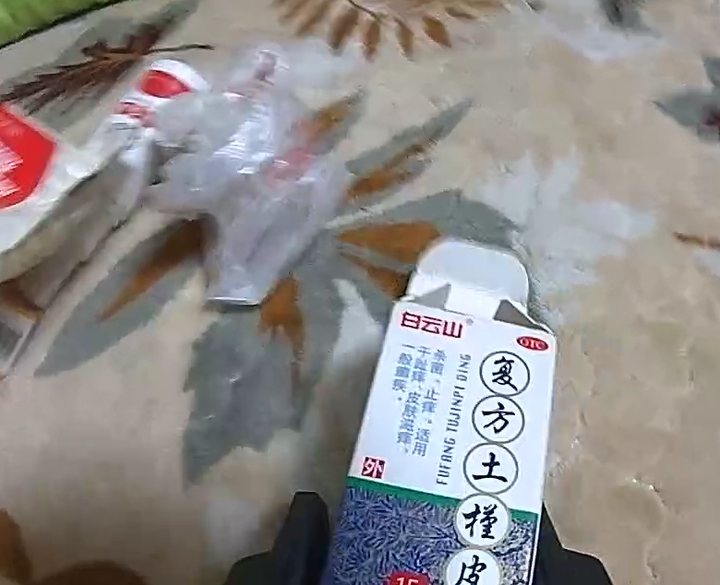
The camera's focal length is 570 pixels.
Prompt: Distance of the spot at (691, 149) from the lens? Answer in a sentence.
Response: The distance between the lens and the spot at (691, 149) is 206 mm.

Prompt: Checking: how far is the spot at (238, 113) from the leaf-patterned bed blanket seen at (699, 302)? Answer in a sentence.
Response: The spot at (238, 113) and the leaf-patterned bed blanket seen at (699, 302) sit about 150 mm from each other.

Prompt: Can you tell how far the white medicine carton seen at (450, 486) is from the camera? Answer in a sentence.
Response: The white medicine carton seen at (450, 486) lies at roughly 93 mm from the camera.

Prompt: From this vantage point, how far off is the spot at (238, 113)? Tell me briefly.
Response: The spot at (238, 113) is at a depth of 155 mm.

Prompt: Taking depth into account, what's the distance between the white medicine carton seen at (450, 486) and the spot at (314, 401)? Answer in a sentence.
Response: distance from the white medicine carton seen at (450, 486) to the spot at (314, 401) is roughly 57 mm

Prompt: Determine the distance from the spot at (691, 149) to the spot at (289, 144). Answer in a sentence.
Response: The segment joining the spot at (691, 149) and the spot at (289, 144) has a length of 168 mm.

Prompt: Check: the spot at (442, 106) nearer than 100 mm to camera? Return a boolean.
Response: False

